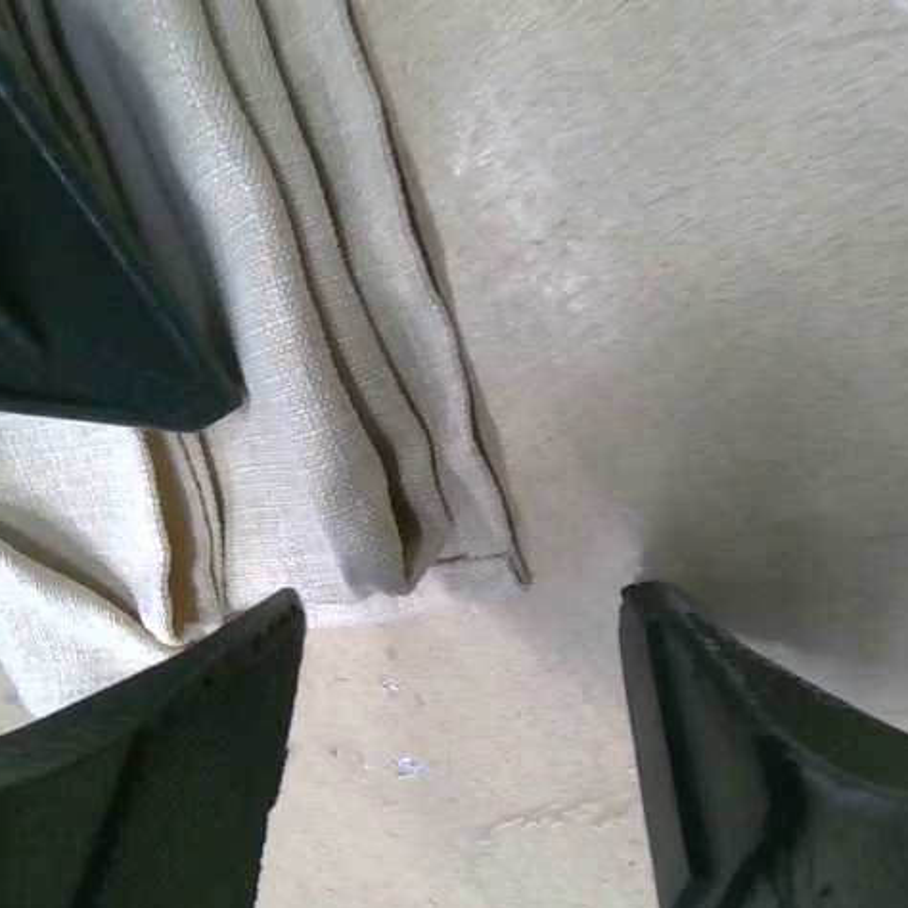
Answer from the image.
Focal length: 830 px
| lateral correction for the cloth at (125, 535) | left |
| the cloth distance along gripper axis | 2.8cm |
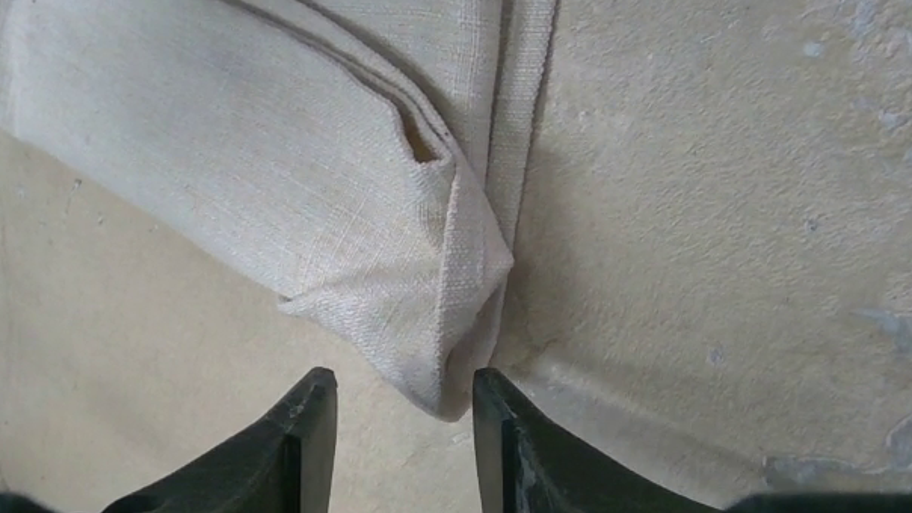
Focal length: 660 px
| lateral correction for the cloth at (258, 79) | left |
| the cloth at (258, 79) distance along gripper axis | 8.9cm |
